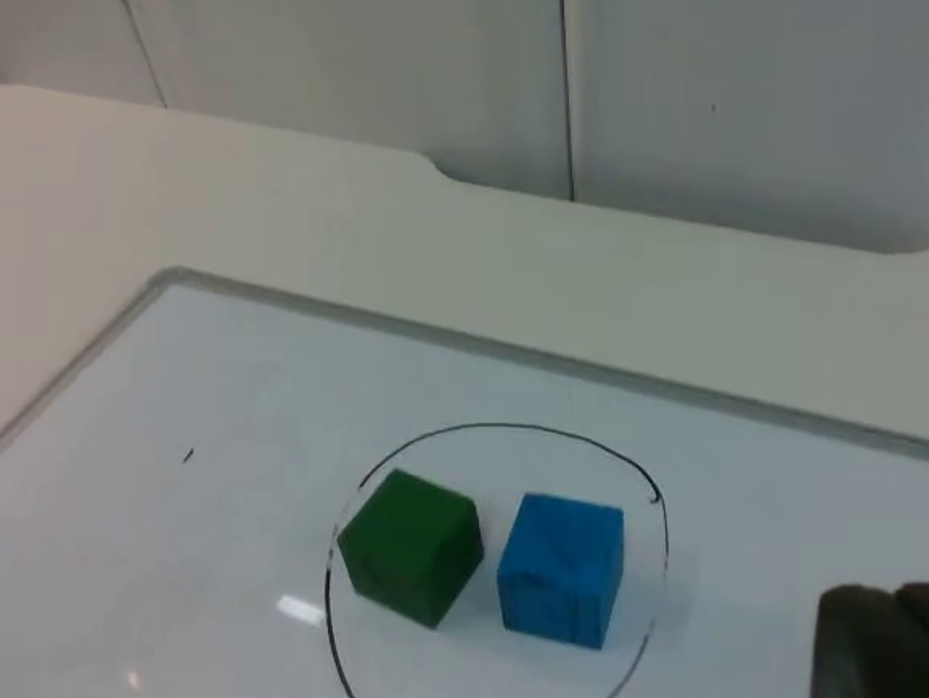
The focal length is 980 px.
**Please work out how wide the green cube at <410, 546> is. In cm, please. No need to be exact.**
7 centimetres

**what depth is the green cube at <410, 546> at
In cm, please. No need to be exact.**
46 centimetres

